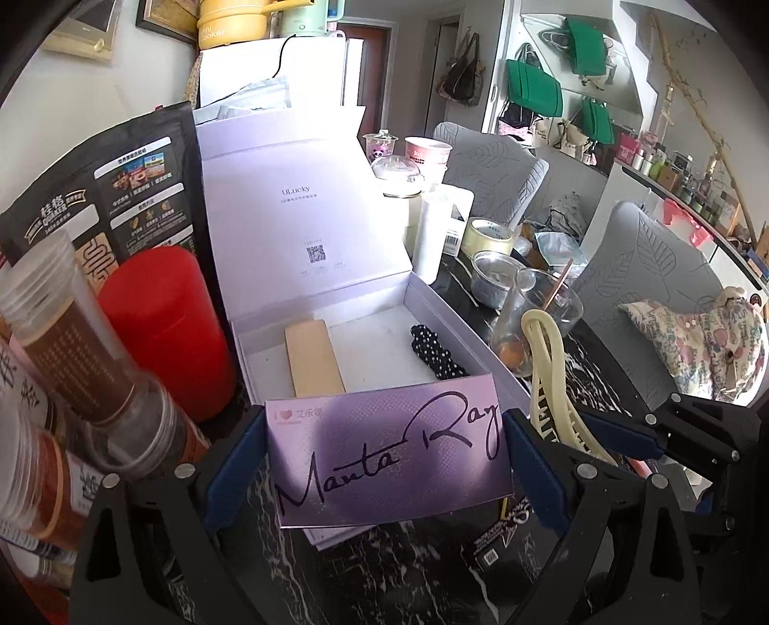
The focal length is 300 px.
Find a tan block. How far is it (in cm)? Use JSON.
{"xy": [313, 358], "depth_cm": 27.2}
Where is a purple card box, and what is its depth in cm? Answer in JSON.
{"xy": [385, 447], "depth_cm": 9.7}
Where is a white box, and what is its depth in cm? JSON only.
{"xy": [433, 308], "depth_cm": 34.4}
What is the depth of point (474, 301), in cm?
42.6
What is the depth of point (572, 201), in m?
1.641
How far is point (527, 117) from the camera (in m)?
1.413
